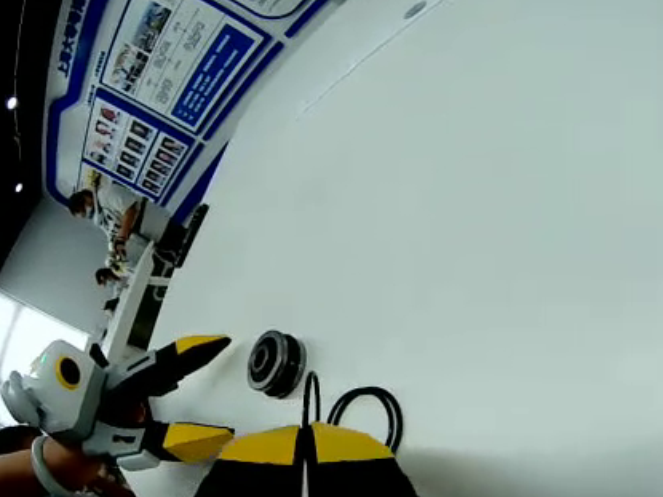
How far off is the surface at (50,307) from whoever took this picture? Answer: 129.1 in
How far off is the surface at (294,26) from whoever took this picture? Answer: 73.7 in
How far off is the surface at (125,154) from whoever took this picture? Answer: 116.6 in
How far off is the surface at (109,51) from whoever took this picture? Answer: 75.9 in
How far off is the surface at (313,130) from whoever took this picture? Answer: 15.7 in
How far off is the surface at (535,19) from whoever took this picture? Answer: 6.7 in
